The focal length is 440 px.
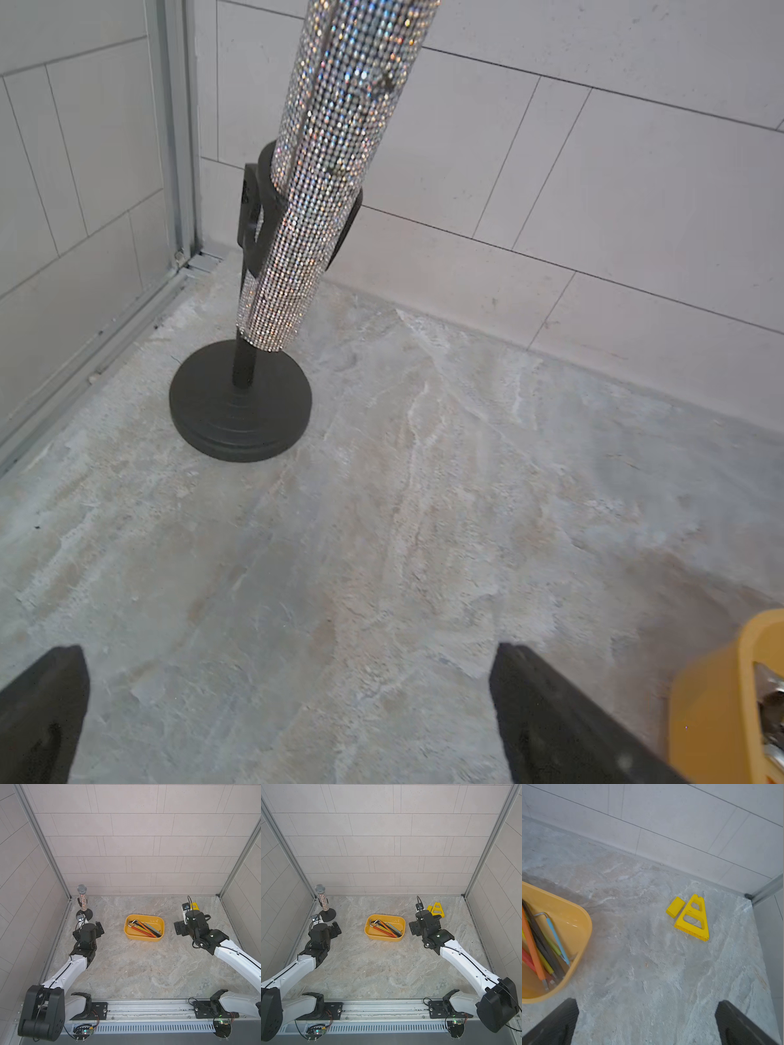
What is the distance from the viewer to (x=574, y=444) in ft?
1.332

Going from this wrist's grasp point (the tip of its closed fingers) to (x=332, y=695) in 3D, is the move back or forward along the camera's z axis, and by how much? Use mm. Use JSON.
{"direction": "forward", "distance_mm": 133}

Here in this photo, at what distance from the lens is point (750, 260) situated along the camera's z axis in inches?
17.11

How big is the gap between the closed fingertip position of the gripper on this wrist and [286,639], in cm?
16.5

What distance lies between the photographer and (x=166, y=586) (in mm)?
227

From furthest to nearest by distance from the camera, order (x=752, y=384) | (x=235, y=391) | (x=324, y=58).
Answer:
(x=752, y=384)
(x=235, y=391)
(x=324, y=58)

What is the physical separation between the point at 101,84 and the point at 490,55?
0.974ft

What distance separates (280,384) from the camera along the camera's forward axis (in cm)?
33.4

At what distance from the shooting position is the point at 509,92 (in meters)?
0.375

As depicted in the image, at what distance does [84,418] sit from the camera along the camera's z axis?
0.906 feet

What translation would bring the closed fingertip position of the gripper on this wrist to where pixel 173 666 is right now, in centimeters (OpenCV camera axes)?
(-9.2, 8.1, 11.4)

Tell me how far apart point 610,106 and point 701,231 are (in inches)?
4.96

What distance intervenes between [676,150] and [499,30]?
156mm

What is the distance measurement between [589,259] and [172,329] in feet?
1.238

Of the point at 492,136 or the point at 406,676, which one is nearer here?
the point at 406,676

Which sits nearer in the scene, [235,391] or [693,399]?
[235,391]

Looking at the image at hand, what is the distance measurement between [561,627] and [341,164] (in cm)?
27.6

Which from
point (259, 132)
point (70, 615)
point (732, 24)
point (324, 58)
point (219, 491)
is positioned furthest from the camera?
point (259, 132)

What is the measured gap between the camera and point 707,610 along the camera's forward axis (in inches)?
13.22

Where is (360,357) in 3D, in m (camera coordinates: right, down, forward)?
(-0.032, -0.028, 0.402)

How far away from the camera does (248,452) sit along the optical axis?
0.294 metres

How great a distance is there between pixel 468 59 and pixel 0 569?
45.8 cm

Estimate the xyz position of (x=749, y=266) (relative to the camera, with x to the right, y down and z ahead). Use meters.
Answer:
(0.279, -0.094, 0.438)

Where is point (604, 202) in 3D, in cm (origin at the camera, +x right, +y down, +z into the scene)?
(16.5, -14.4, 41.7)

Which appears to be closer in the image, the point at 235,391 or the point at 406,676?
the point at 406,676

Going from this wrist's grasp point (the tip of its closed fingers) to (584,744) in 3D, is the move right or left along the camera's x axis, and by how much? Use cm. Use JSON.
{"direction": "right", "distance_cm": 5.0}

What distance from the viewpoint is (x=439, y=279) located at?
47.2cm
